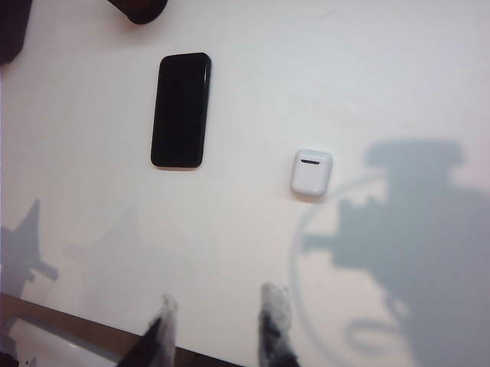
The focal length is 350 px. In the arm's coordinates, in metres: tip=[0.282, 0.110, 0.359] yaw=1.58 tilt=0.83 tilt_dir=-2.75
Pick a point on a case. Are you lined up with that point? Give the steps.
Case: pixel (311, 172)
Spot straight below the gripper: (353, 271)
Gap right in the picture: about -0.040 m
Gap up in the picture: about 0.110 m
Picture right, in the arm's axes = (cos(yaw), sin(yaw)) = (cos(1.58), sin(1.58)) = (-0.009, 1.000)
Picture up, in the arm's axes = (-sin(yaw), cos(yaw)) = (-1.000, -0.009)
Move = gap right * picture right + gap up * picture up = -0.040 * (-0.009, 1.000) + 0.110 * (-1.000, -0.009) = (-0.110, -0.041) m
New position = tip + move = (0.282, 0.110) + (-0.110, -0.041) = (0.172, 0.069) m
Length of the move = sqrt((-0.110)^2 + (-0.041)^2) = 0.117 m
Lined up (within 0.02 m)? 0.117 >= 0.02, so no
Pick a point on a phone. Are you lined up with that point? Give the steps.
Phone: pixel (181, 109)
Spot straight below the gripper: (353, 271)
Gap right in the picture: about -0.223 m
Gap up in the picture: about 0.213 m
Picture right, in the arm's axes = (cos(yaw), sin(yaw)) = (cos(1.58), sin(1.58)) = (-0.009, 1.000)
Picture up, in the arm's axes = (-sin(yaw), cos(yaw)) = (-1.000, -0.009)
Move = gap right * picture right + gap up * picture up = -0.223 * (-0.009, 1.000) + 0.213 * (-1.000, -0.009) = (-0.211, -0.225) m
New position = tip + move = (0.282, 0.110) + (-0.211, -0.225) = (0.071, -0.115) m
Length of the move = sqrt((-0.211)^2 + (-0.225)^2) = 0.308 m
Lined up (within 0.02 m)? 0.308 >= 0.02, so no
